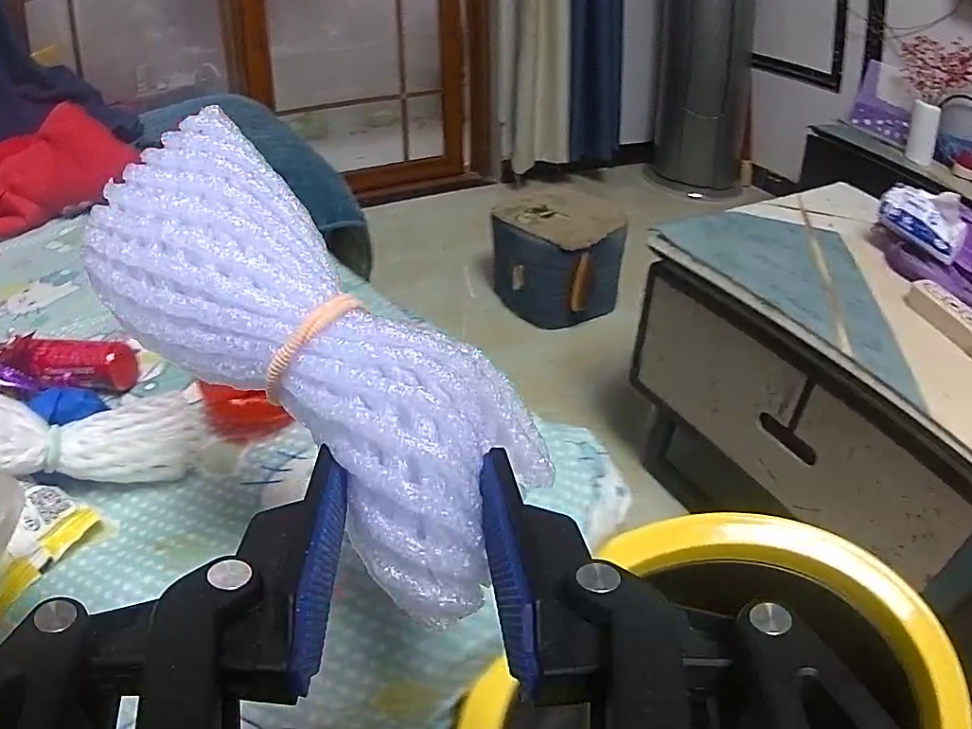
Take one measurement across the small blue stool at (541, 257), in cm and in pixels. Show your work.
Physical size ≈ 30.4 cm
Edges: (494, 259), (622, 255)
Apparent size = √((622 − 494)² + (259 − 255)²) = 128 px
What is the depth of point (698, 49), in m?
1.809
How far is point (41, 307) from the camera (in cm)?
39.8
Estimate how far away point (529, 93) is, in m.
1.918
